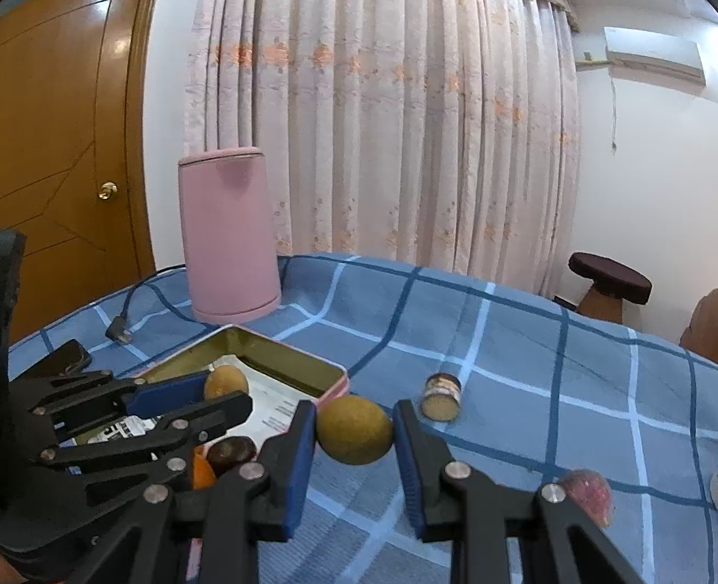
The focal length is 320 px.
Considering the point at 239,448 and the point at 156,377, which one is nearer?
the point at 239,448

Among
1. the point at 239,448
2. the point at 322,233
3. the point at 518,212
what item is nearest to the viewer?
the point at 239,448

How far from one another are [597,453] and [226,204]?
47.5 cm

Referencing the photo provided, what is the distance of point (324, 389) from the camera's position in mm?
271

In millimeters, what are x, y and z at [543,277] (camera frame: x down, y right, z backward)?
(-139, 1368, -2110)

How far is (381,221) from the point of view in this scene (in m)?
1.283

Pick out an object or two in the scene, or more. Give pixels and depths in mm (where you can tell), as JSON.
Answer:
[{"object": "brown wooden door", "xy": [56, 143]}, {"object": "dark round stool", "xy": [610, 279], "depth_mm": 1473}]

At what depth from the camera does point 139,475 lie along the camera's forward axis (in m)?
0.078

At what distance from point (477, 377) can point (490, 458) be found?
4.07 inches

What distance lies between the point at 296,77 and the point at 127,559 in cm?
121.4

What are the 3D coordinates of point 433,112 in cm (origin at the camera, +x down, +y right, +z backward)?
(-79.0, 32.4, -122.5)

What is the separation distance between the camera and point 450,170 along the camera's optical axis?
51.17 inches

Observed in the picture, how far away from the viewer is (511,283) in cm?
193.4

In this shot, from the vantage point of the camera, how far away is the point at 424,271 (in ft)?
1.420

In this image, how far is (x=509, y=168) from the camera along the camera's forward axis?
1.594m

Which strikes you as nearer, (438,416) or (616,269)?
(438,416)

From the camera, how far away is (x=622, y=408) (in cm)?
24.5

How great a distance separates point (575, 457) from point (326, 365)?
0.766 ft
